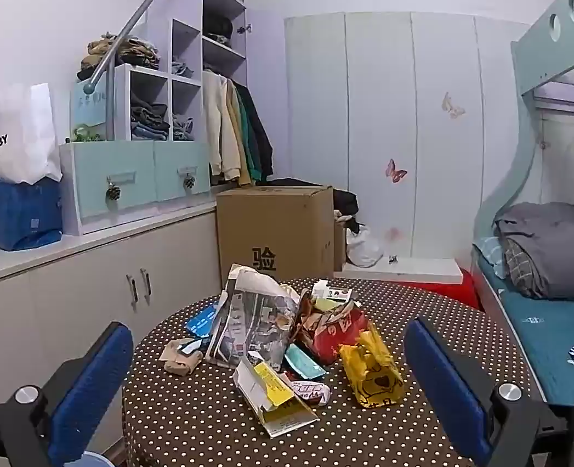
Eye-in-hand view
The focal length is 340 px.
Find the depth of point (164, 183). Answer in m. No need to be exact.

1.3 meters

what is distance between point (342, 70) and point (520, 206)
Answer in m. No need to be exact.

1.3 meters

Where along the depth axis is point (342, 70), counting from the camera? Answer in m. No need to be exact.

1.8 meters

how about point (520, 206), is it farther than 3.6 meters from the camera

no

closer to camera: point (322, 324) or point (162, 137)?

point (322, 324)

